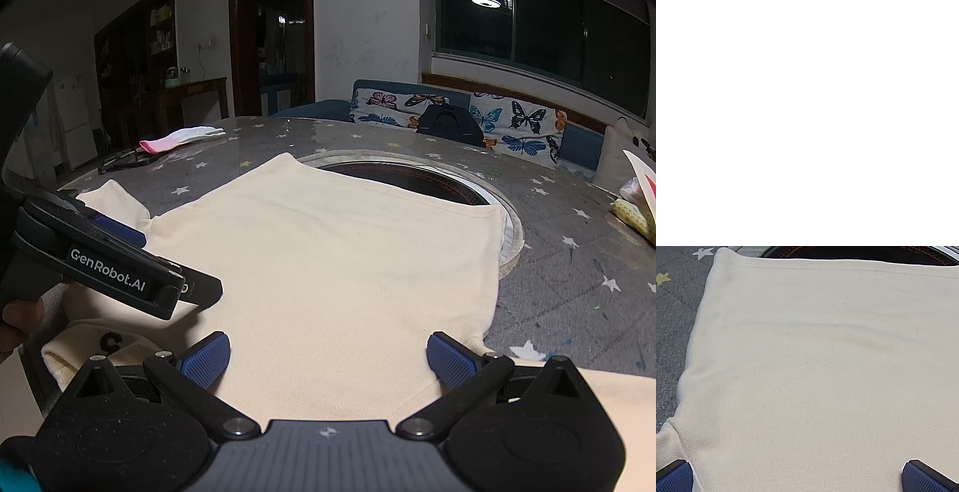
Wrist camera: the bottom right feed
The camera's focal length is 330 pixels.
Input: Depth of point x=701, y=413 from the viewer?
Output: 16.0 centimeters
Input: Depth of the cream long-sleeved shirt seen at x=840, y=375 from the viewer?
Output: 19.2 centimeters
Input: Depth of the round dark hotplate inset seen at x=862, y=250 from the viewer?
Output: 33.2 centimeters
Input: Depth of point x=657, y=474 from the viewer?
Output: 10.7 centimeters
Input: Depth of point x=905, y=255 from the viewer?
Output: 32.8 centimeters
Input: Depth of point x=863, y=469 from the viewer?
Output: 15.0 centimeters
